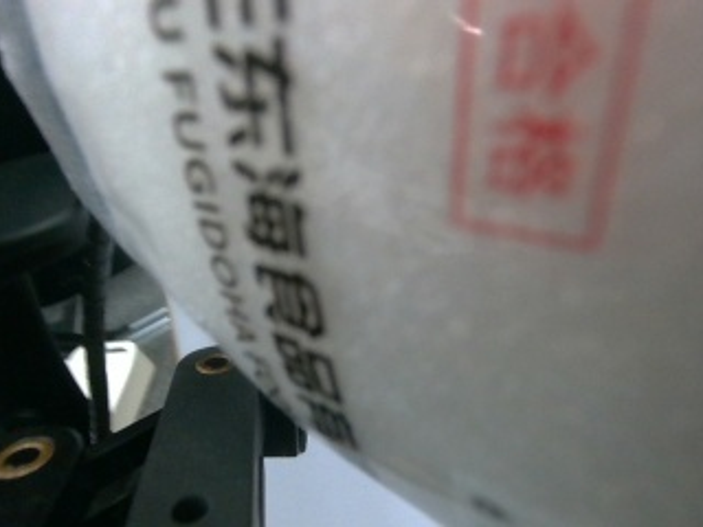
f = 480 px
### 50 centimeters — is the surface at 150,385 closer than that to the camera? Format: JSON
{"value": false}

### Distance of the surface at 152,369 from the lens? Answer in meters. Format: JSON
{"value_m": 1.14}

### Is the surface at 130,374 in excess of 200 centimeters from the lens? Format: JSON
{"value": false}

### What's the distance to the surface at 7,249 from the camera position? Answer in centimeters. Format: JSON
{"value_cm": 21}

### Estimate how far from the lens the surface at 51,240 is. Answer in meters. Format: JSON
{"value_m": 0.21}

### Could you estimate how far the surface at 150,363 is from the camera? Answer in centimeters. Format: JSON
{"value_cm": 114}

